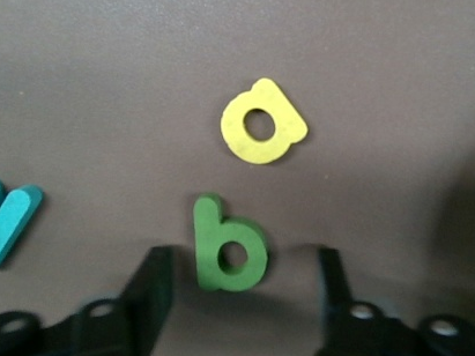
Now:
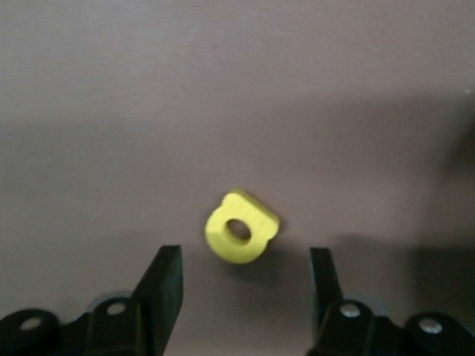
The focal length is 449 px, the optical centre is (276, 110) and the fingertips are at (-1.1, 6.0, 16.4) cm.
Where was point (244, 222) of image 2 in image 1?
[269, 115]
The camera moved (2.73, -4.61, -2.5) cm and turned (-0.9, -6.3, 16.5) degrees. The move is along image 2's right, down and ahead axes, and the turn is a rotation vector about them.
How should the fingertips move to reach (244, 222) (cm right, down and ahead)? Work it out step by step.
Match in image 1: (269, 115)
Lens distortion: small
Corrected for the turn = (269, 115) rotated by (0.9, 6.3, -16.5) degrees = (319, 103)
Parallax in y = 103 − 222 = -119 px
Pixels from centre = 103 − 110 = -7 px
Depth = (focal length × move down − pixels from centre × move ahead) / parallax = (449 × (-4.61) − (-7) × (-2.5)) / (-119) = (-2069.89 − 17.5) / (-119) = -2087.39 / (-119) = 17.5 cm
Right of the camera = (x − centre x) × depth / focal length = (244 − 276) × 17.5 / 449 = -1.2 cm
Down from the camera = (y − centre y) × depth / focal length = (222 − 110) × 17.5 / 449 = 4.4 cm
Offset = (right, down, depth) − fingertips = (-1.2, 4.4, 17.5) − (-1.1, 6.0, 16.4) = (-0.1, -1.6, 1.1) cm
Between the fingers? maybe
